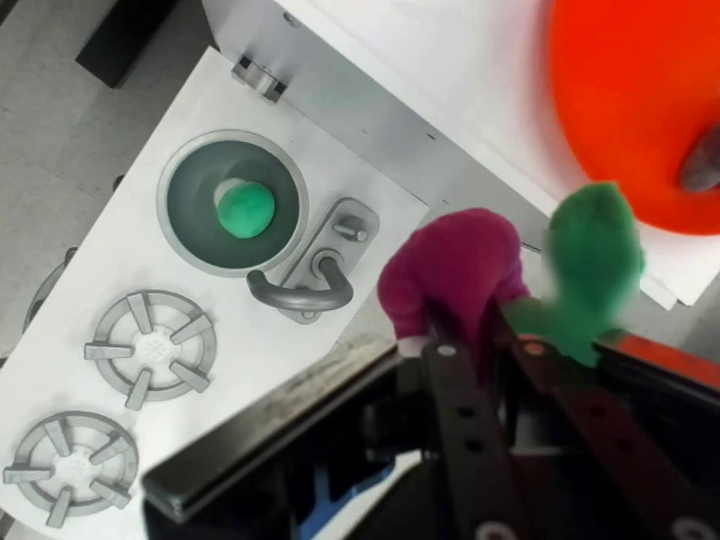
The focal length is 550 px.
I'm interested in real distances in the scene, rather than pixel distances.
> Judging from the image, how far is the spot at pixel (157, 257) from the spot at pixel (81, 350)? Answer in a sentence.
The spot at pixel (81, 350) lies at a distance from the spot at pixel (157, 257) of about 5.3 inches.
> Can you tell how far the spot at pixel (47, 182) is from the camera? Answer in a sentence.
The spot at pixel (47, 182) lies at roughly 37.4 inches from the camera.
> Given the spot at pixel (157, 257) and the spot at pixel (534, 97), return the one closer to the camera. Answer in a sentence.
Comparing the spot at pixel (157, 257) and the spot at pixel (534, 97), the smaller distance from the camera belongs to the spot at pixel (534, 97).
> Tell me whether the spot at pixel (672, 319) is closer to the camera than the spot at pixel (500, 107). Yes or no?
no
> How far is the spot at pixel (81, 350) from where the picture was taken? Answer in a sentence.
From where the picture was taken, the spot at pixel (81, 350) is about 23.9 inches away.
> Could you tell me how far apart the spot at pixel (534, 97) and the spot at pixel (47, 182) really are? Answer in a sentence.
The actual distance between the spot at pixel (534, 97) and the spot at pixel (47, 182) is close to 36.9 inches.
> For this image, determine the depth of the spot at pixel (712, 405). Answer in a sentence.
From the viewpoint of this photo, the spot at pixel (712, 405) is 4.1 inches away.
